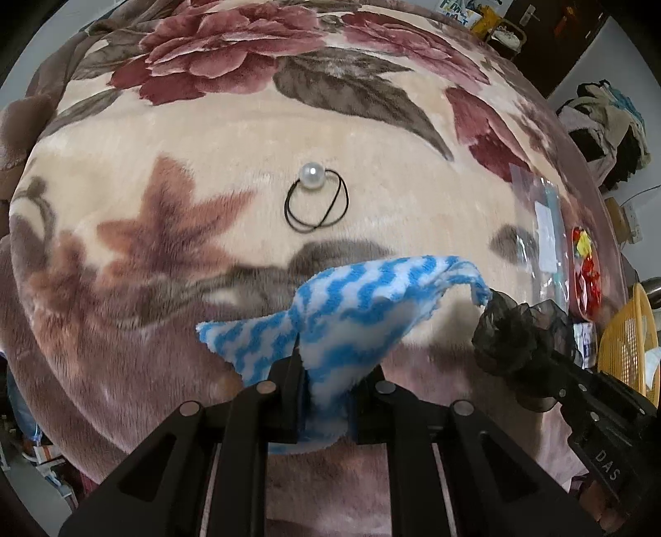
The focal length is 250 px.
From the blue-and-white zigzag cloth located at <350, 314> to the floral blanket located at <157, 144> it is 29.1 centimeters.
The true width of the pearl bead is 2.3 centimeters.
Relative to the camera, the pearl bead sits at a depth of 20.4 centimeters.
Out of the floral blanket and the blue-and-white zigzag cloth, closest to the camera is the blue-and-white zigzag cloth.
